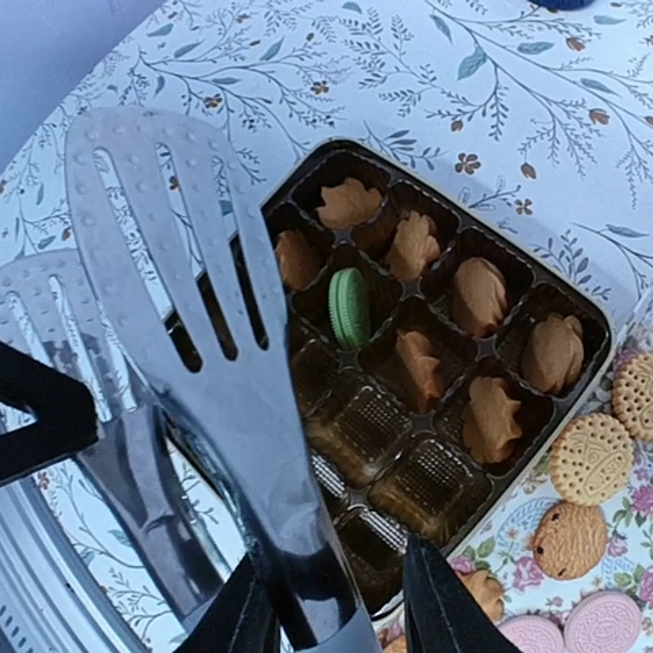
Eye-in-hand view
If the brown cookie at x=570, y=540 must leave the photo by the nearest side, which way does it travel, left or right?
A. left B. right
B.

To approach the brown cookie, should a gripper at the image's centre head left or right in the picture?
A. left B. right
B.

